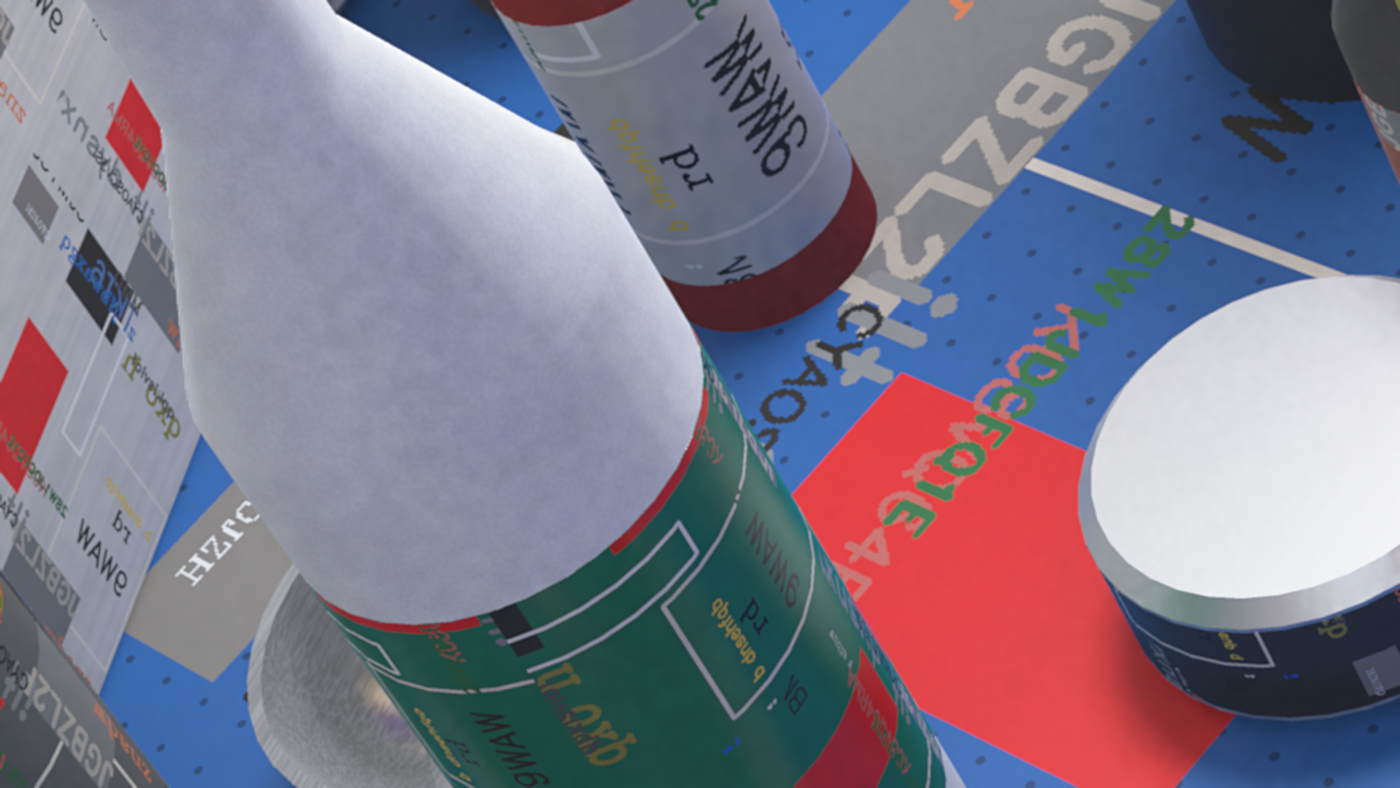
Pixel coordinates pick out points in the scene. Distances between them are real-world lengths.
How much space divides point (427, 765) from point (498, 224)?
9.59 inches

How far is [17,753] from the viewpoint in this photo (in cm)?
90.2

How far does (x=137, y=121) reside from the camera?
3.499ft

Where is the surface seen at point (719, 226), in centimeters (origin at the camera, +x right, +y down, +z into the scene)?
(0.4, -3.4, 100.7)

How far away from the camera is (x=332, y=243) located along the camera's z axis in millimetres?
742

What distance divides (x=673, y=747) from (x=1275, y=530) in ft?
0.449

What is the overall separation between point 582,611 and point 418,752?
201mm

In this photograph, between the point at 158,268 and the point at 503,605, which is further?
the point at 158,268

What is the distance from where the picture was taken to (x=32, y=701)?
905mm

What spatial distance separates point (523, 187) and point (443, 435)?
41 millimetres

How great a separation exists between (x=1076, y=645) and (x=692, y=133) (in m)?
0.137

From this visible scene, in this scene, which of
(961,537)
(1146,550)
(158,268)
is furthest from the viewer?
(158,268)

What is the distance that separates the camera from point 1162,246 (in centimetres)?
99.6

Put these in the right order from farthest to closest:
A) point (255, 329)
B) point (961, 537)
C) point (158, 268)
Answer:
point (158, 268) > point (961, 537) > point (255, 329)

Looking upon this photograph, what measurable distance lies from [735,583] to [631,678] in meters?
0.024

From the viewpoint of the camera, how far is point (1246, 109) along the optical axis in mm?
1013

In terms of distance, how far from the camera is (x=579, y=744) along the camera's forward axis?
2.629ft

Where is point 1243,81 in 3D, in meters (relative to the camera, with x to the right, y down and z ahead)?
(0.113, -0.065, 1.019)

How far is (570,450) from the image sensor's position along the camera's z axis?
76.5cm

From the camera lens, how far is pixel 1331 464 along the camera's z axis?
88.7 cm

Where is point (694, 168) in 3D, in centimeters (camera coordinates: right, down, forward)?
(-0.1, -4.6, 99.6)

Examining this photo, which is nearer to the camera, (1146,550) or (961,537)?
(1146,550)
